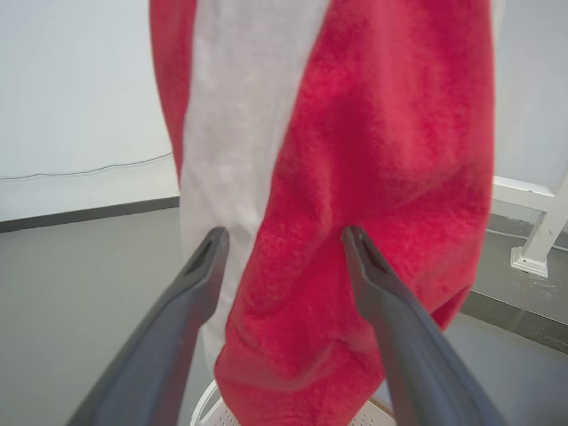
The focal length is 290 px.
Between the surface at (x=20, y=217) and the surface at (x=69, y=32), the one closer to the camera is the surface at (x=69, y=32).
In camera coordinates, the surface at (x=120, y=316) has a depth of 65.5 cm.
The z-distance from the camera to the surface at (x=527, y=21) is 62.7 cm.
